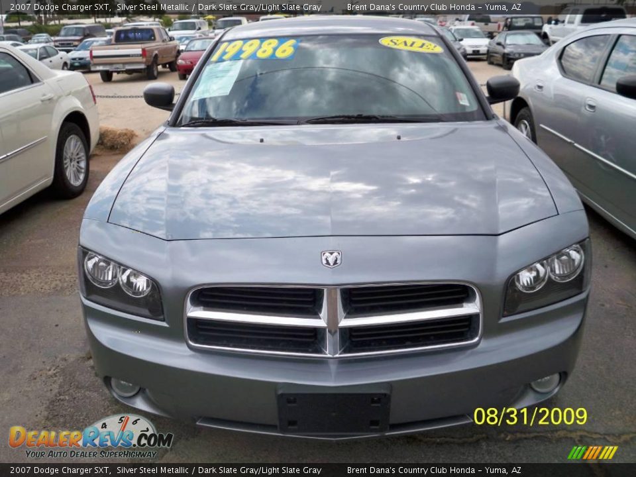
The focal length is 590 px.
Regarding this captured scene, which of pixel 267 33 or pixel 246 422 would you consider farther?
pixel 267 33

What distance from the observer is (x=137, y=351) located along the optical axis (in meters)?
2.04

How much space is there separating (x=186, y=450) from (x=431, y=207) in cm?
140

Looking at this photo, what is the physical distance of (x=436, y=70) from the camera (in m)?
3.31

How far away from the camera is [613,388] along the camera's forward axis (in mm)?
2752

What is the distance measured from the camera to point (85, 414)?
2650mm

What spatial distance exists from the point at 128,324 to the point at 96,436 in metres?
0.75

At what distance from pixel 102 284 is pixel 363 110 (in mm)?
1632

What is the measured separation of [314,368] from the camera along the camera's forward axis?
76.3 inches

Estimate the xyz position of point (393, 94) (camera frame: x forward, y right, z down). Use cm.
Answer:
(318, 41, -78)

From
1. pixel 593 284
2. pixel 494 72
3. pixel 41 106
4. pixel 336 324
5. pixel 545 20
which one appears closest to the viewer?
pixel 336 324

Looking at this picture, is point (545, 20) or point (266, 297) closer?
point (266, 297)

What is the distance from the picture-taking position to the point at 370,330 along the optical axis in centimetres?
199

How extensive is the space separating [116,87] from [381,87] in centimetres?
1548

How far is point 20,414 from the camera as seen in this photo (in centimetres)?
268

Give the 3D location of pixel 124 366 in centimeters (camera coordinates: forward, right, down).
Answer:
(207, -68, 45)

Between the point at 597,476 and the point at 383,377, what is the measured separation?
1.02m

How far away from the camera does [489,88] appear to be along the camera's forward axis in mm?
3703

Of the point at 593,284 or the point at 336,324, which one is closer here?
the point at 336,324

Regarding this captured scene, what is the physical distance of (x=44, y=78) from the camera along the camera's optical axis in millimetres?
5500

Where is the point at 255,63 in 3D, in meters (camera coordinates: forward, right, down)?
(3.39, -0.36, -1.01)

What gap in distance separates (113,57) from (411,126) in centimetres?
1746

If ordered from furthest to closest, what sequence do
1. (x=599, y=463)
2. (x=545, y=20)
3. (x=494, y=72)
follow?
(x=545, y=20) > (x=494, y=72) > (x=599, y=463)
